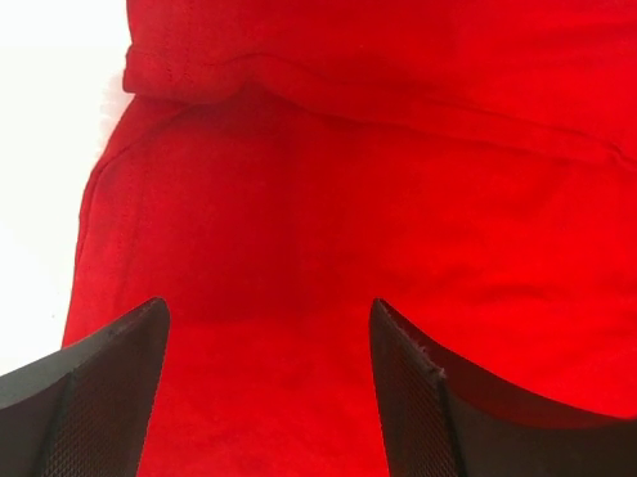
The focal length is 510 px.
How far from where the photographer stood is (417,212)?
0.705 ft

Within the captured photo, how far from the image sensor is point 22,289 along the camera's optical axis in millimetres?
190

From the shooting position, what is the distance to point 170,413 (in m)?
0.23

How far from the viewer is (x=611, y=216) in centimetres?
23.8

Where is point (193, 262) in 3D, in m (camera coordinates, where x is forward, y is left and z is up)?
(0.202, 0.051, -0.010)

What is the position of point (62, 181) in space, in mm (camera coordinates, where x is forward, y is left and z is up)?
(177, 92, 20)

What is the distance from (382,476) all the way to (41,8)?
0.27 meters

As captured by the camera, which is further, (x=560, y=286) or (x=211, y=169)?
(x=560, y=286)

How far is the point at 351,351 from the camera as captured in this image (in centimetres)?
24.1

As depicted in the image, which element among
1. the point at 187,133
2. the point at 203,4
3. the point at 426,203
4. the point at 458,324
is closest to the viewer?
the point at 203,4

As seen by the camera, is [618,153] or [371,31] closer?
[371,31]

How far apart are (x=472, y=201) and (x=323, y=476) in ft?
0.55

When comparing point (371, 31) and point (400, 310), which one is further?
point (400, 310)

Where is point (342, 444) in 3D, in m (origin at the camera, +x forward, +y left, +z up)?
(0.266, -0.013, -0.109)

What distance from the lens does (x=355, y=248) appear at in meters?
0.22

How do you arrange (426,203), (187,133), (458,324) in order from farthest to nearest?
(458,324) > (426,203) > (187,133)

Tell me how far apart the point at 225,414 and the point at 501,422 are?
0.653 feet

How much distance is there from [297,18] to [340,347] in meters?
0.14

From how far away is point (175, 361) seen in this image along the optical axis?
0.720 feet

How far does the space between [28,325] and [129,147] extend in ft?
0.29

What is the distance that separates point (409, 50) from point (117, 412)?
14.5cm

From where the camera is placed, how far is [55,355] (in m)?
0.09

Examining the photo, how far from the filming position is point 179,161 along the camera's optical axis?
0.18 m
